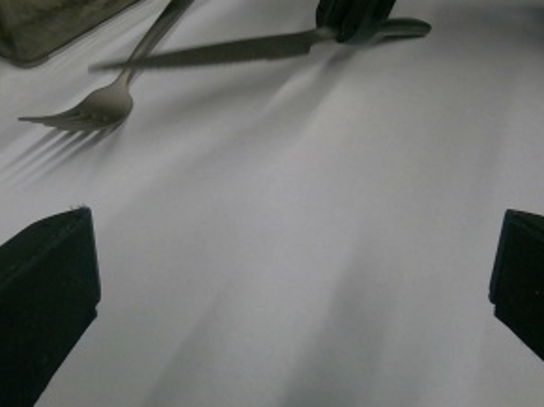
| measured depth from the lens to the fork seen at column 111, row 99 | 7.6 inches |
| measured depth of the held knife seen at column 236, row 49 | 9.0 inches |
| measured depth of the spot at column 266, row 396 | 4.9 inches |
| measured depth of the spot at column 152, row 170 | 6.7 inches |
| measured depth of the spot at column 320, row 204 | 6.8 inches |
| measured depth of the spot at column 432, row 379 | 5.3 inches |
